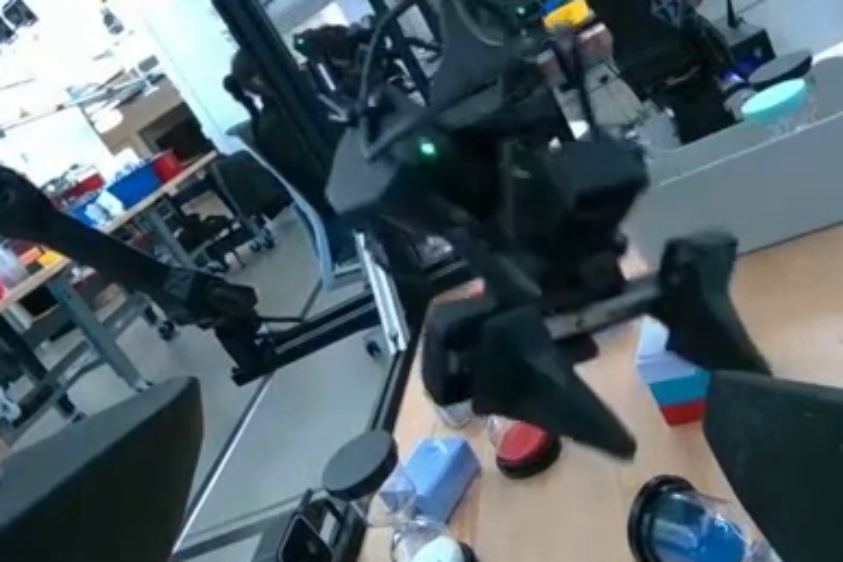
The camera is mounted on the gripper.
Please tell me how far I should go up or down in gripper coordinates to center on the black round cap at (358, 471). 17.0 centimeters down.
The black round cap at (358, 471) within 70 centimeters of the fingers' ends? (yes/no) Yes.
